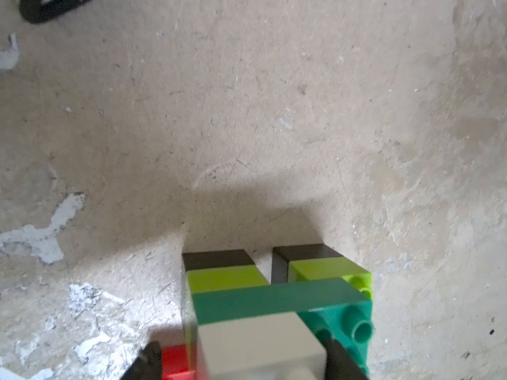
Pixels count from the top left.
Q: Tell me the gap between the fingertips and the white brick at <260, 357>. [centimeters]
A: The separation between the fingertips and the white brick at <260, 357> measures 2.4 centimeters.
